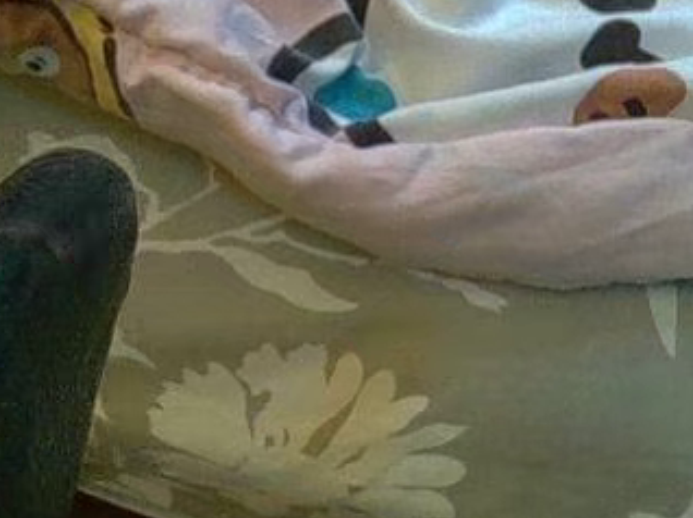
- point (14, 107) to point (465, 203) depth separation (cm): 5.1
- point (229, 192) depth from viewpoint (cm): 28.6
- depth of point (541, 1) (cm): 27.5
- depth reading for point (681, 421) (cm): 26.6
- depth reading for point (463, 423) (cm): 27.8
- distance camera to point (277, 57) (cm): 26.0
